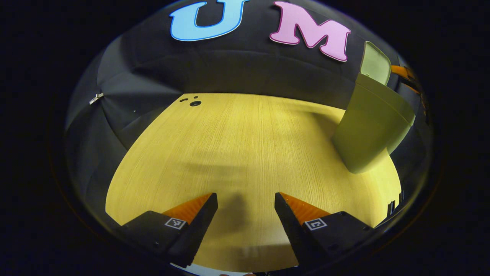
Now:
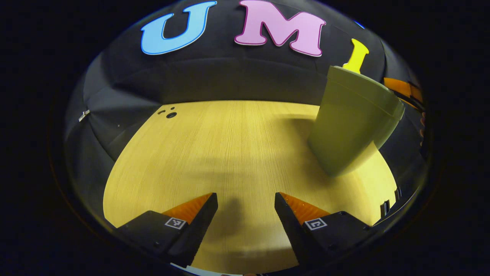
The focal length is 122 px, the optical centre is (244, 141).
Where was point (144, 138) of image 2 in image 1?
[164, 125]
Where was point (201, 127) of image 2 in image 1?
[229, 118]
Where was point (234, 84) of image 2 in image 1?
[263, 79]
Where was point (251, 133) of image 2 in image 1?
[281, 128]
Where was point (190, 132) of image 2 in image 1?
[218, 122]
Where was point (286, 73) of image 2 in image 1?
[313, 74]
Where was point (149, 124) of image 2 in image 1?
[169, 111]
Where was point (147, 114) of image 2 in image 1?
[168, 101]
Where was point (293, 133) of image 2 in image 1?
[318, 131]
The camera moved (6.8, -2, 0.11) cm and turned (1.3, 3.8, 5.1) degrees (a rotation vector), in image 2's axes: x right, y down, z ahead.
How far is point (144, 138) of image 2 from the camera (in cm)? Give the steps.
Match in image 1: (164, 125)
Lens distortion: too large to triangulate
Depth ≈ 36.1 cm
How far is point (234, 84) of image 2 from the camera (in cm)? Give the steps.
Match in image 1: (263, 79)
Lens distortion: too large to triangulate
Depth ≈ 47.6 cm
